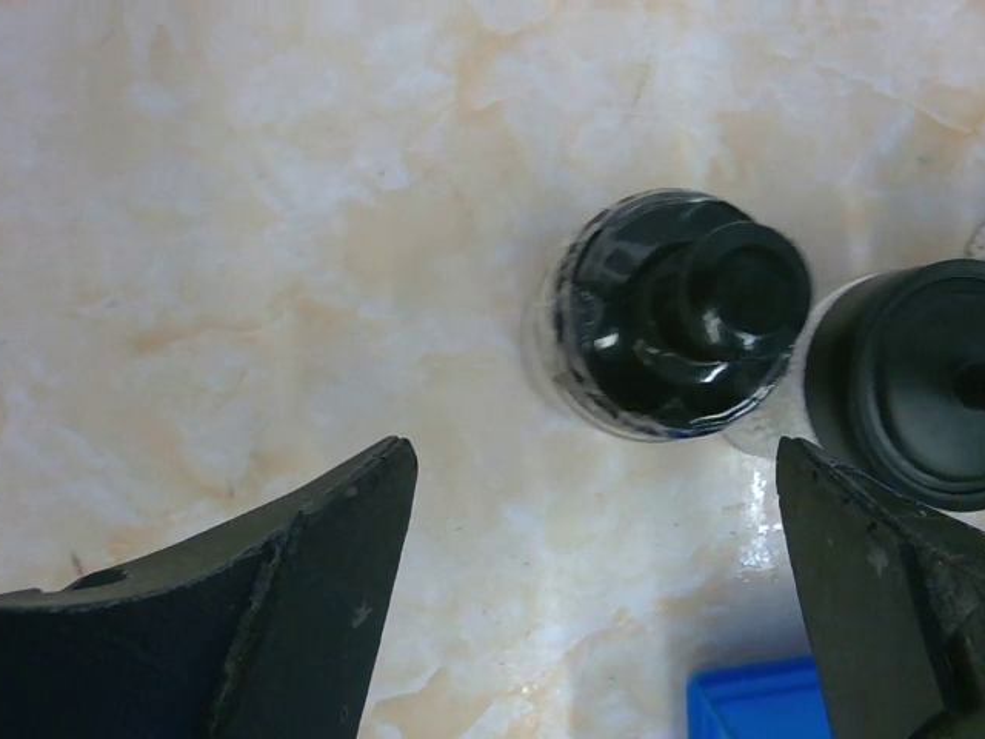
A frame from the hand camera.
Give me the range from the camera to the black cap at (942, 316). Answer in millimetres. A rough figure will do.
158 millimetres

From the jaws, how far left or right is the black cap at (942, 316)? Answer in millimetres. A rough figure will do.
Right 83 millimetres

